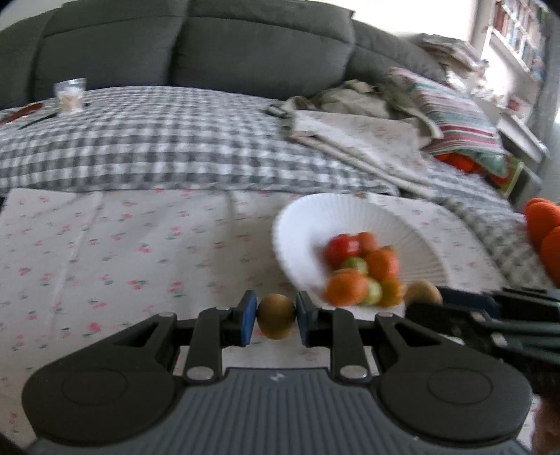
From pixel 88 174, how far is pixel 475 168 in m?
0.962

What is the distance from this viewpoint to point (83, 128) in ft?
1.013

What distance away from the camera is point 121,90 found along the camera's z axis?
557mm

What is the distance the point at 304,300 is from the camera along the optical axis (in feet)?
0.416

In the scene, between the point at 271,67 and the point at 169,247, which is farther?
the point at 271,67

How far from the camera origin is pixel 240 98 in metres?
0.661

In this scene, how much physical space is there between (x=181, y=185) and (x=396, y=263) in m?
0.285

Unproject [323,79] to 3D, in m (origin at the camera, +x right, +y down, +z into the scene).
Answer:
(0.153, -0.500, 0.728)

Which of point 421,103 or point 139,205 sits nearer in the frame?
point 139,205

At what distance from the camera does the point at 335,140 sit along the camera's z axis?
422 mm

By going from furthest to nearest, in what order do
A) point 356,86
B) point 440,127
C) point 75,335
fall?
1. point 356,86
2. point 440,127
3. point 75,335

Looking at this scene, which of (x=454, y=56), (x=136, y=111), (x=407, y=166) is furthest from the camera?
(x=454, y=56)

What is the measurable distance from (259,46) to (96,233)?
731 mm

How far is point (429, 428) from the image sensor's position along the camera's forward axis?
0.036 m

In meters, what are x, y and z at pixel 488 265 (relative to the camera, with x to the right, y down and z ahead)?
(0.346, 0.050, 0.319)

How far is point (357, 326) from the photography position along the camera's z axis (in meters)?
0.088

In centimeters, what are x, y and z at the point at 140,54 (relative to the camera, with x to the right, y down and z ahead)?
(-43.0, -56.7, 59.1)

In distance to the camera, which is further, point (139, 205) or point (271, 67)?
point (271, 67)

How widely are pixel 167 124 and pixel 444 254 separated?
47.9cm

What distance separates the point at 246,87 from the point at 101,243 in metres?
0.662

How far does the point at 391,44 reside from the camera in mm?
752

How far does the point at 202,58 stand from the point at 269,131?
1.549 ft

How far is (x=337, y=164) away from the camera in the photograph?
420 mm
